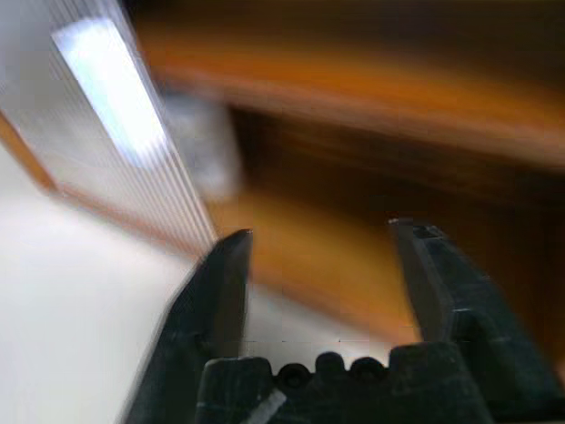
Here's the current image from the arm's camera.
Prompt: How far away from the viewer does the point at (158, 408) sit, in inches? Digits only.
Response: 2.4

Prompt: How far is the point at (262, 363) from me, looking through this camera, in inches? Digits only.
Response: 2.5

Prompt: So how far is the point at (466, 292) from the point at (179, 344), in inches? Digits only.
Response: 2.3

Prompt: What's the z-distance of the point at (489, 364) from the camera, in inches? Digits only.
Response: 2.6

